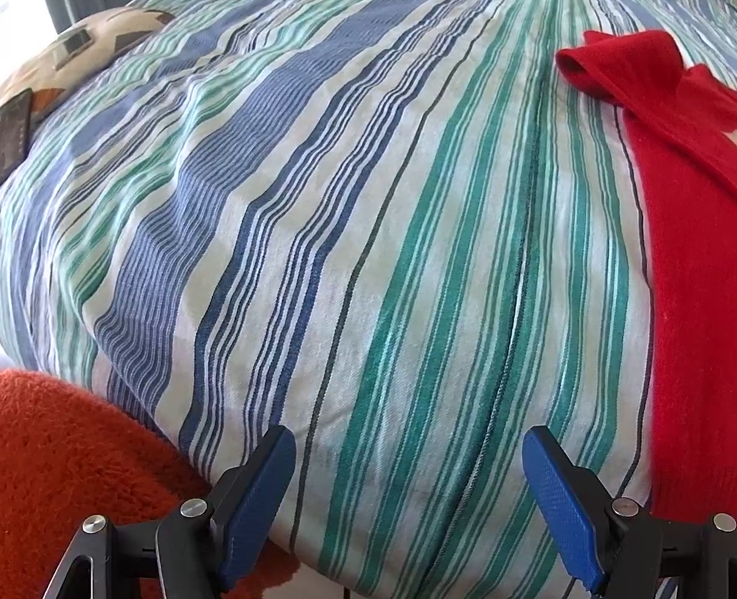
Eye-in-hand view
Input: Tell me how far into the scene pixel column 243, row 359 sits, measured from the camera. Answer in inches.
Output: 5.2 in, roughly.
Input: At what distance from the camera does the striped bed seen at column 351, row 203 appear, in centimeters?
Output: Approximately 15.5 cm.
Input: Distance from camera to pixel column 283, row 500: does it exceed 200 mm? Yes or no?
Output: no
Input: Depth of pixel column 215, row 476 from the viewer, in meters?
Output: Around 0.128 m.
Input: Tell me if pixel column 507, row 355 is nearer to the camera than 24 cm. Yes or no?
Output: yes
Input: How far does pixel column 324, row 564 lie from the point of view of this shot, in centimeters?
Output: 12.6 cm, roughly.
